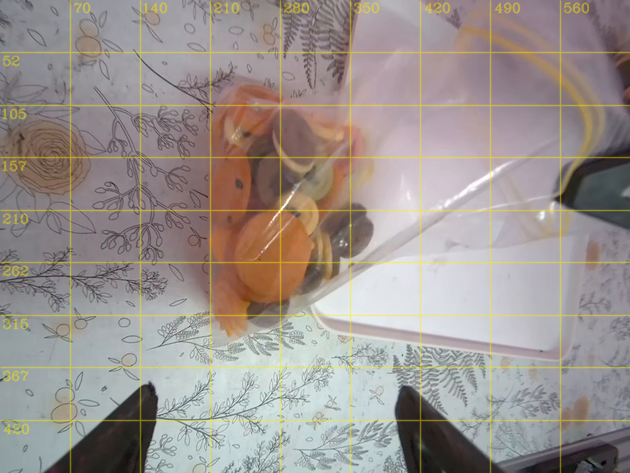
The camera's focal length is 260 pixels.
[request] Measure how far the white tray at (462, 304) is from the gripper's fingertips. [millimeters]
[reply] 249 mm
